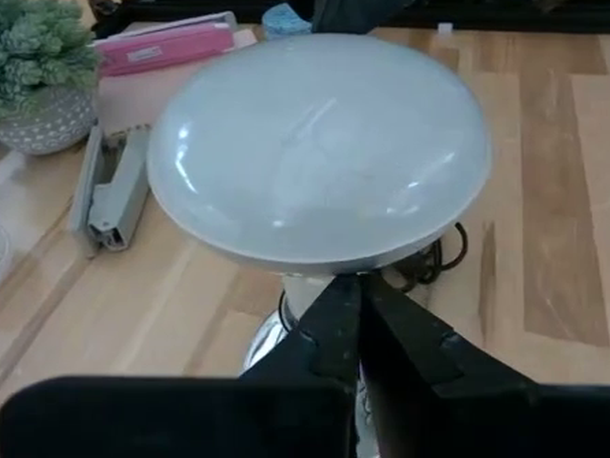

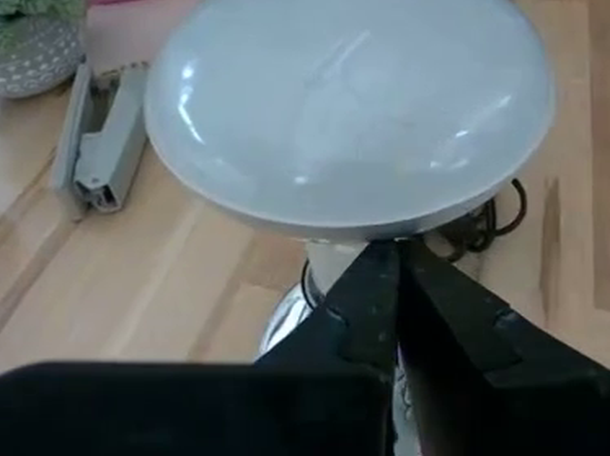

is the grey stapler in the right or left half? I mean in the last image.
left
